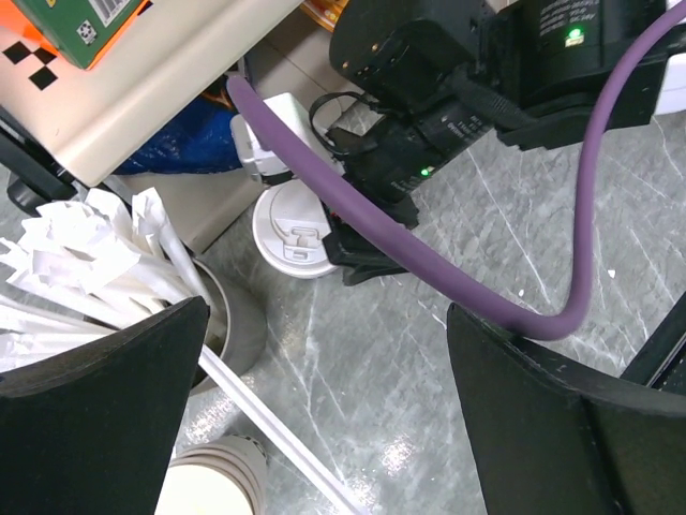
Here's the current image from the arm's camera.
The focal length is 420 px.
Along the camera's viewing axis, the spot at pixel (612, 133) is 49.6 cm out.
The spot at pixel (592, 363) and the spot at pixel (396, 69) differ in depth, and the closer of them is the spot at pixel (396, 69).
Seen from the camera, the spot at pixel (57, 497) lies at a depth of 7.6 cm.
